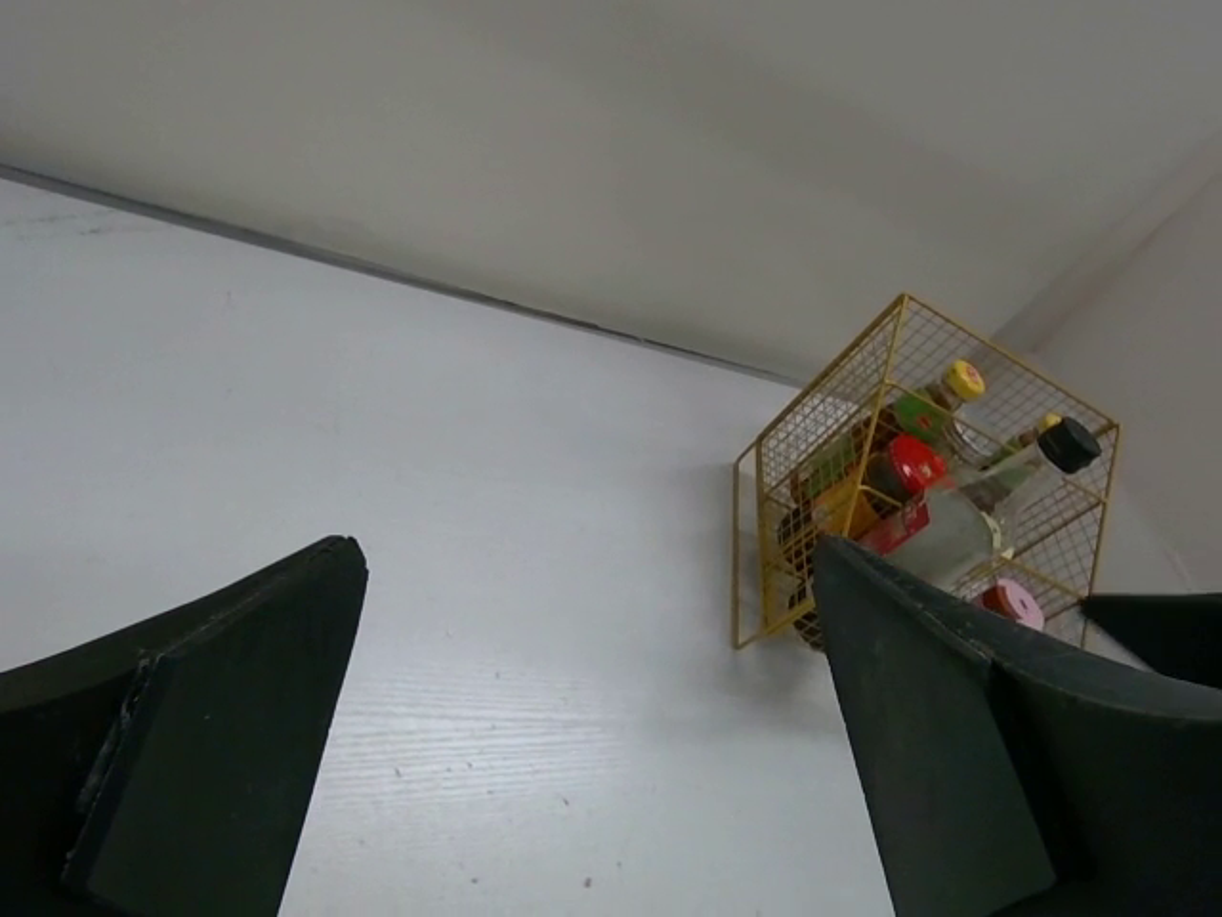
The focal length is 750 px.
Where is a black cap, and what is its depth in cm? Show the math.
Position in the image: (1072, 447)
Edges: (1050, 426), (1087, 463)
Size in pixels = sqrt((1087 - 1050)^2 + (463 - 426)^2) = 52 px
Physical size ≈ 3.2 cm
Distance = focal length * physical size / size in pixels = 750 * 3.2 / 52 = 46.2 cm
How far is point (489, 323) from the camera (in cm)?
69.3
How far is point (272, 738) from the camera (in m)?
0.110
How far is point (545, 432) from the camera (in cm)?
64.6
